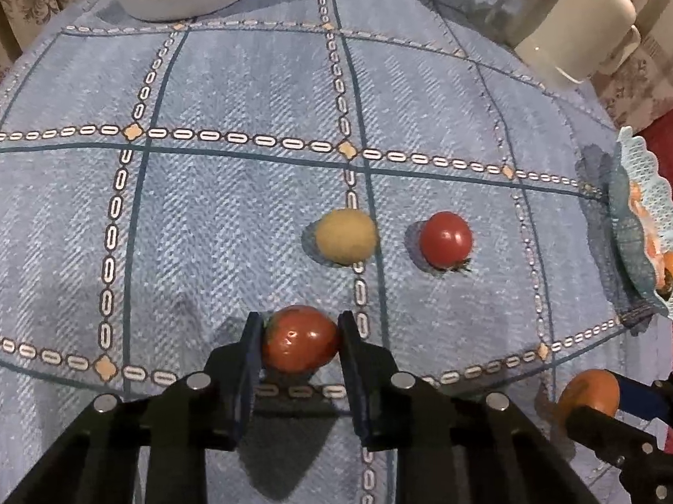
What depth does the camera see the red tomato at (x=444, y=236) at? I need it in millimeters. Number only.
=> 146
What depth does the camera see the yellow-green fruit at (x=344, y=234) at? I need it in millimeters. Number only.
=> 140
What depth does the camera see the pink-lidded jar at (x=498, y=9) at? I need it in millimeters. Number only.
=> 252
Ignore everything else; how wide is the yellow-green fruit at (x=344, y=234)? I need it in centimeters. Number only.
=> 2.8
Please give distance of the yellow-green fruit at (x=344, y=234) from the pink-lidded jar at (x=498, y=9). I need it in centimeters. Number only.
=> 37.7
